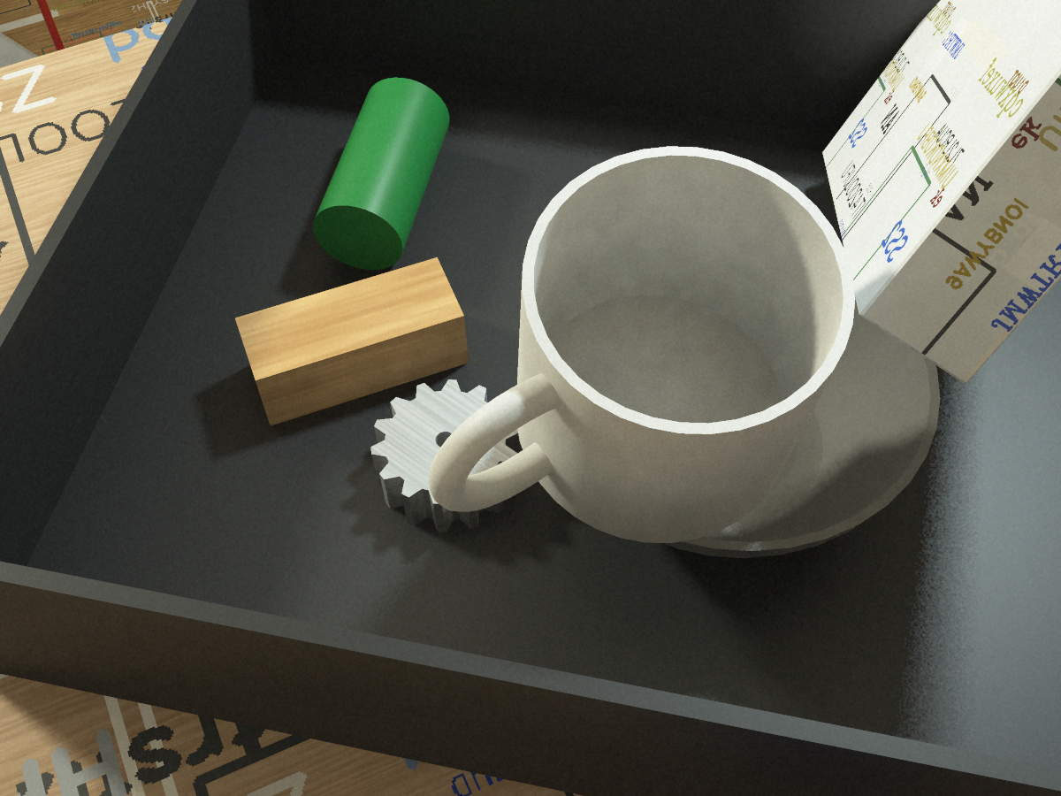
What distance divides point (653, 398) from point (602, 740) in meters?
0.107

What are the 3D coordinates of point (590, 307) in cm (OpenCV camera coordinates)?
(1.9, -2.9, 41.8)

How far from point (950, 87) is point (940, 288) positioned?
0.088m

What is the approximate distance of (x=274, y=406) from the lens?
0.462 metres

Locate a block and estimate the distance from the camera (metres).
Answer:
[354,340], 0.457 metres

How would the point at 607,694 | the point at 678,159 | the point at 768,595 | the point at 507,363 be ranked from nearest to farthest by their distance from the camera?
the point at 607,694 < the point at 678,159 < the point at 768,595 < the point at 507,363

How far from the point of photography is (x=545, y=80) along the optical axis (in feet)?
1.836

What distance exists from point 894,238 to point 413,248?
20.9 cm

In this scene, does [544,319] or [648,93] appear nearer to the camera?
[544,319]

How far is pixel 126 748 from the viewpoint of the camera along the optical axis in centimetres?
40.5

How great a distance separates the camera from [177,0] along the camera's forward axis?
1.979 metres

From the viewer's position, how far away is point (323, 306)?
18.34 inches

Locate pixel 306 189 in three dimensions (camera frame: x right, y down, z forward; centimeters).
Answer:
(-9.2, -8.5, 53.7)

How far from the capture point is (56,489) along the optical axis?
451 mm

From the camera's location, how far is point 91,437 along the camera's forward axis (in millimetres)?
469

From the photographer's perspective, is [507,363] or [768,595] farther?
[507,363]

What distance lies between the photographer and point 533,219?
1.722 feet

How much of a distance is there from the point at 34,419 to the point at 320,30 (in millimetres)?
225
